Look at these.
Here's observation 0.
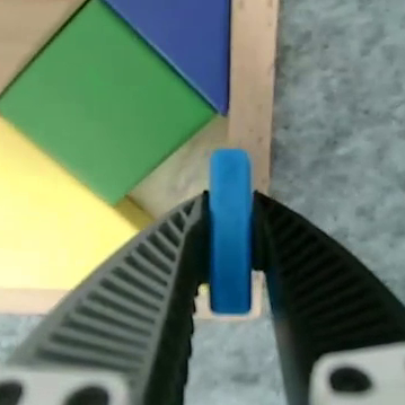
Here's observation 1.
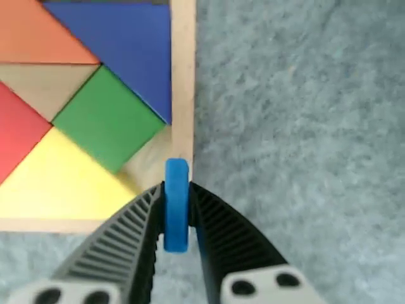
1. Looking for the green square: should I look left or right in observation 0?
left
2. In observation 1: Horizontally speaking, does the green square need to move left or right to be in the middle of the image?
right
